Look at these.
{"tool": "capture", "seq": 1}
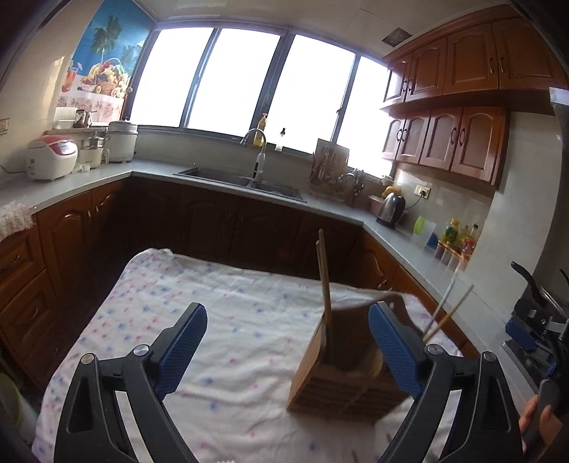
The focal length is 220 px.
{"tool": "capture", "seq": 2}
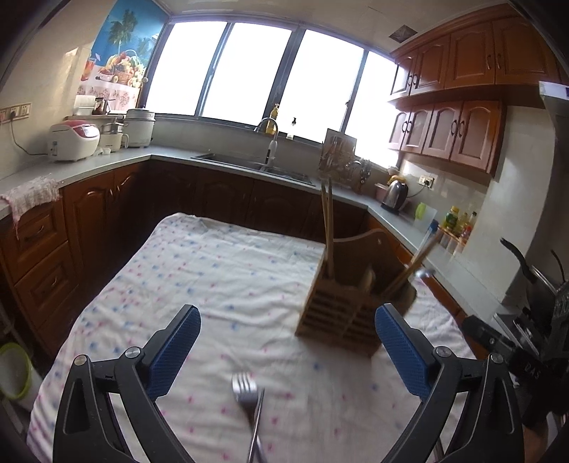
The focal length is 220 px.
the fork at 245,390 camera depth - 22 centimetres
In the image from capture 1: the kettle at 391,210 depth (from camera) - 130 centimetres
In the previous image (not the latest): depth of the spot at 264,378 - 26 centimetres
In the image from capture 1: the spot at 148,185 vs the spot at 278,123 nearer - the spot at 148,185
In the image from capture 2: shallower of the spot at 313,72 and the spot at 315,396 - the spot at 315,396
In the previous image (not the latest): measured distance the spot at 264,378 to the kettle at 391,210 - 130 centimetres
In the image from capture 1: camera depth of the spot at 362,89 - 139 centimetres
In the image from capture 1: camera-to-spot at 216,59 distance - 135 centimetres
